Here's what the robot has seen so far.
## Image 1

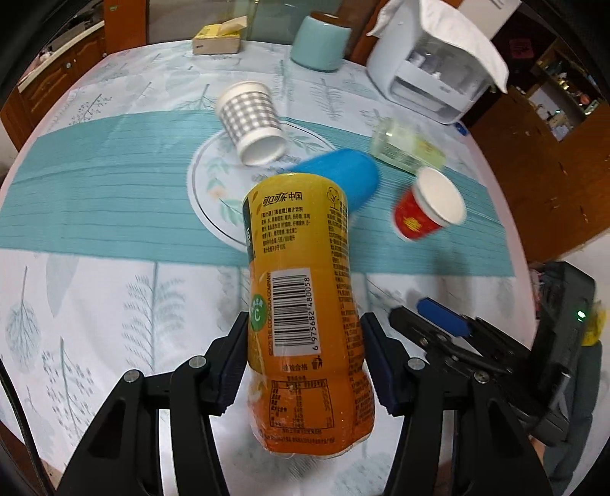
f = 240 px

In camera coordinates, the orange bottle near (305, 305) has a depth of 8.7 cm.
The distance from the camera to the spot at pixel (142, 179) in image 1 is 20.5 cm.
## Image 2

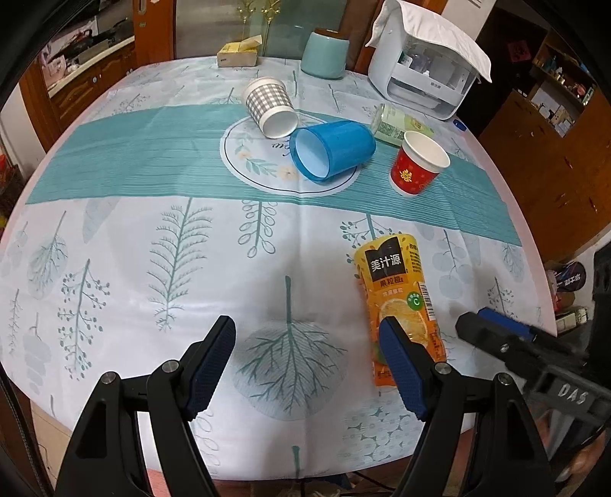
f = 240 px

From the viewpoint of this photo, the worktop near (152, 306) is 17.7 cm away.
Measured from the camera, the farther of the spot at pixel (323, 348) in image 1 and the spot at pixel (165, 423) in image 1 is the spot at pixel (165, 423) in image 1.
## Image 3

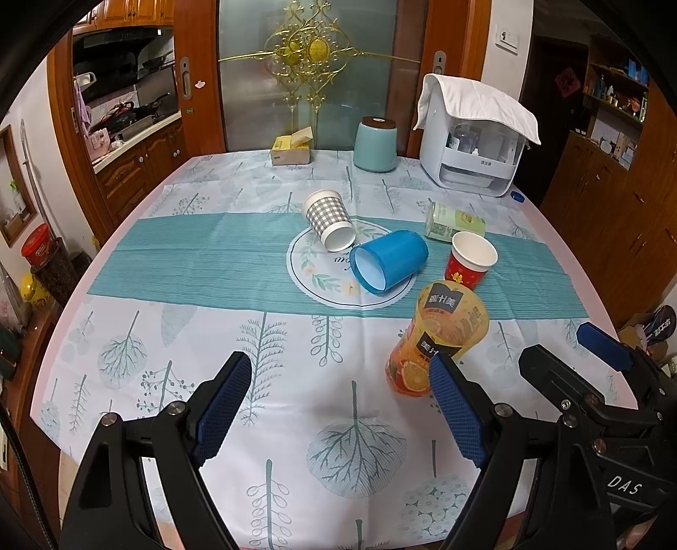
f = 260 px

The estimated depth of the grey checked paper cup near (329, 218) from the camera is 37.5 cm.
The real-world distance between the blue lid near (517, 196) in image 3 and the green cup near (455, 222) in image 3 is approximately 45.4 cm.
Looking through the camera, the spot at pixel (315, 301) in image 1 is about 8.7 cm away.
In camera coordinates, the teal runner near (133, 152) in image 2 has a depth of 25.0 cm.
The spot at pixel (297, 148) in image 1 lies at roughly 27.6 cm from the camera.
